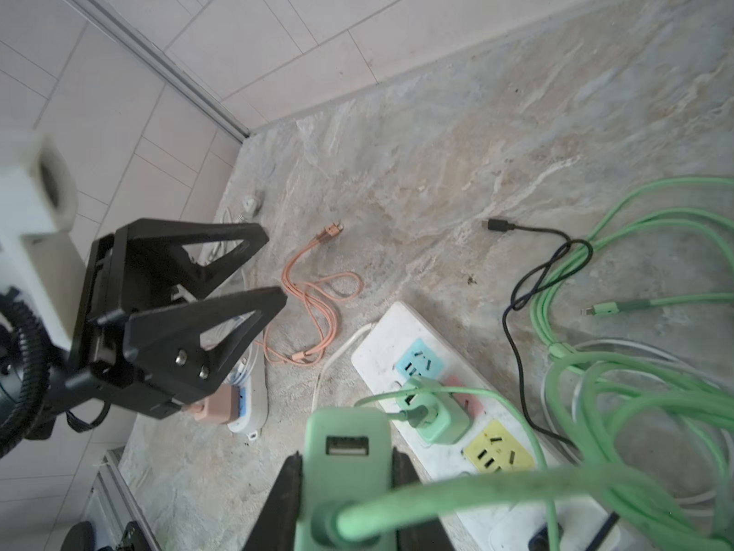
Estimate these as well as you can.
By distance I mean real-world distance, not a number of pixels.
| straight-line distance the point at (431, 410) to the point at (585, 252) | 6.9 in |
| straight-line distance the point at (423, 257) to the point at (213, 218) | 24.1 in |
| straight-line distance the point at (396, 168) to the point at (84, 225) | 23.6 in |
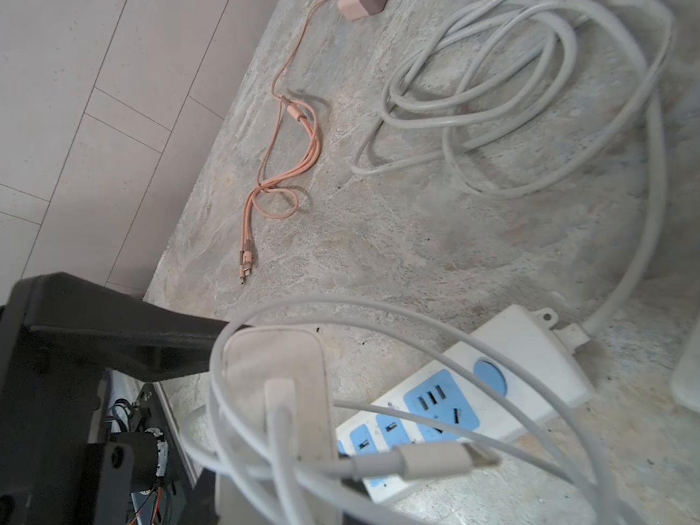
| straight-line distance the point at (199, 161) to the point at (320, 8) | 11.8 in |
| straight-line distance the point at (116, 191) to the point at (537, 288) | 23.0 in |
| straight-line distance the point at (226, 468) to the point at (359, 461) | 1.1 in |
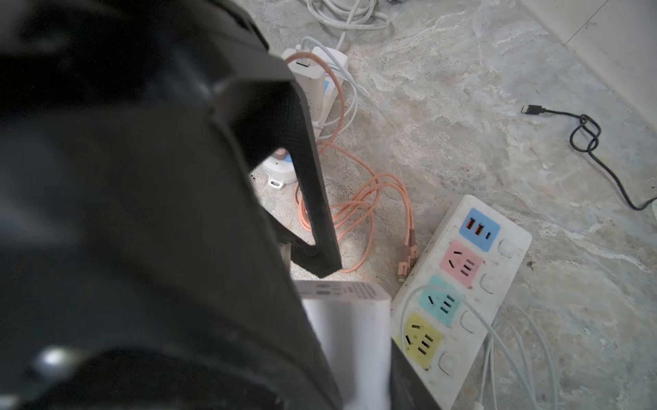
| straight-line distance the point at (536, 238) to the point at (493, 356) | 5.5 in |
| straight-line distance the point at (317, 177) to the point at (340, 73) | 11.9 in |
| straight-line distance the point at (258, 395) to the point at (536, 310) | 12.9 in |
